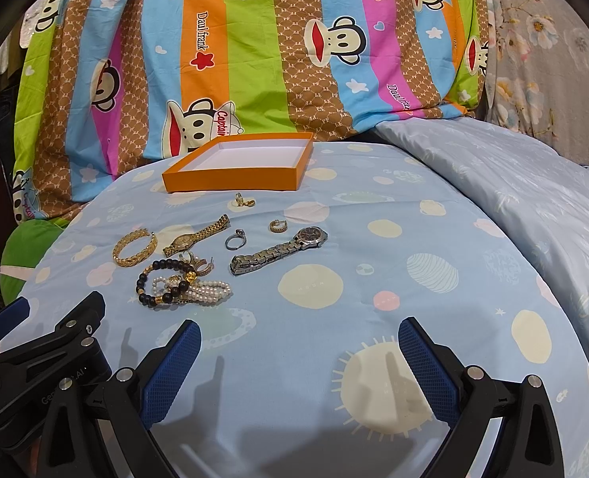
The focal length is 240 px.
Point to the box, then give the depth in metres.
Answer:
(239, 179), 0.310 metres

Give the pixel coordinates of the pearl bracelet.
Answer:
(203, 291)

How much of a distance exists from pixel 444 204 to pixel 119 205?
0.491 m

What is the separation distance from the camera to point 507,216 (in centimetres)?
21.8

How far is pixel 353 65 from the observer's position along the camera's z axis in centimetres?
58.3

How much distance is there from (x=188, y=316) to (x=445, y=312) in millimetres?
191

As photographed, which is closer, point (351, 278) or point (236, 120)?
point (351, 278)

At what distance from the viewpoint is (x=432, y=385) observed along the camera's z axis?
6.9 cm

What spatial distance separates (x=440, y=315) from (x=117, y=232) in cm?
36.5

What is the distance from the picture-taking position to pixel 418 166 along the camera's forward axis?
383mm

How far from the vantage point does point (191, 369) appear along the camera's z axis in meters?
0.130

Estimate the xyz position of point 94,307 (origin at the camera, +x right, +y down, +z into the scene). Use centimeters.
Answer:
(-12.6, 4.0, 11.2)

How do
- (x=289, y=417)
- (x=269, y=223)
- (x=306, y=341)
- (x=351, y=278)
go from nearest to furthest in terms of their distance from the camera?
(x=289, y=417) < (x=306, y=341) < (x=351, y=278) < (x=269, y=223)

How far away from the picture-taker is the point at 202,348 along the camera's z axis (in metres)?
0.142

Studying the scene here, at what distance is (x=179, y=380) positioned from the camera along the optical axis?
80mm

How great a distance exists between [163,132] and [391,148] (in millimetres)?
558

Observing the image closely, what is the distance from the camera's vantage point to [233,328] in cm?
15.4

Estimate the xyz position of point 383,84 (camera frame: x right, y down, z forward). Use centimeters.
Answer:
(26.2, -47.2, 59.8)

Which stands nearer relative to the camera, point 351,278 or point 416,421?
point 416,421
